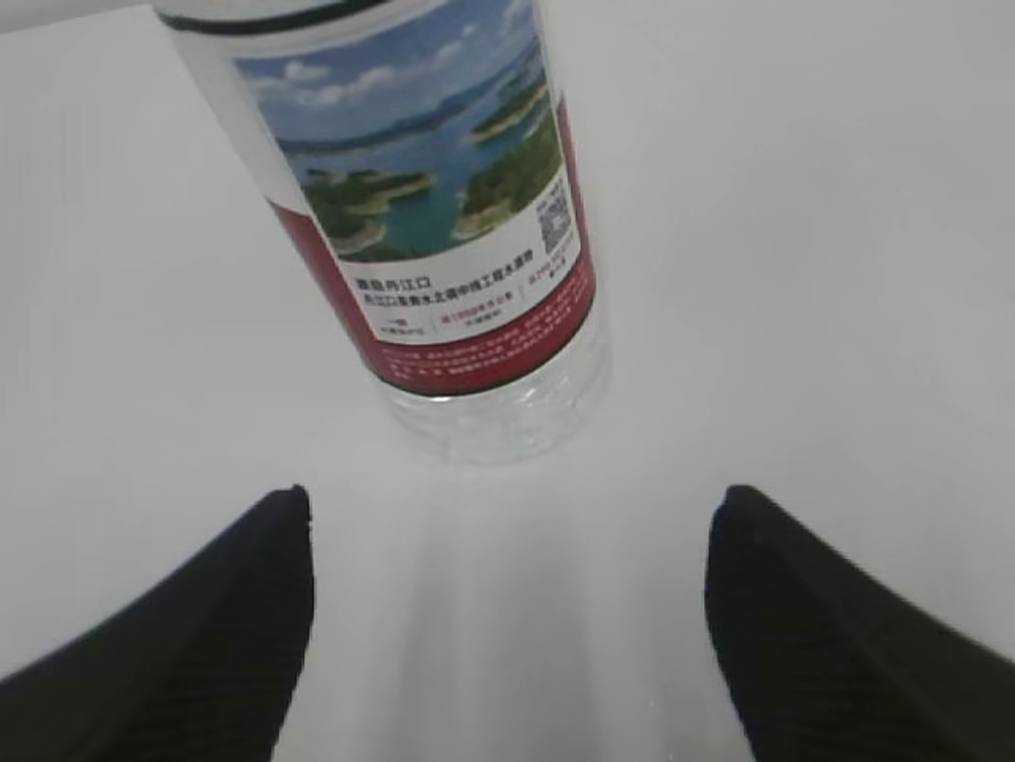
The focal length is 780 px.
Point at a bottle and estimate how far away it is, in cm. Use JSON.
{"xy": [400, 130], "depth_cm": 12.1}
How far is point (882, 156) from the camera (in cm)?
23.4
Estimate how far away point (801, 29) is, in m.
0.282
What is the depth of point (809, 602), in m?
0.084
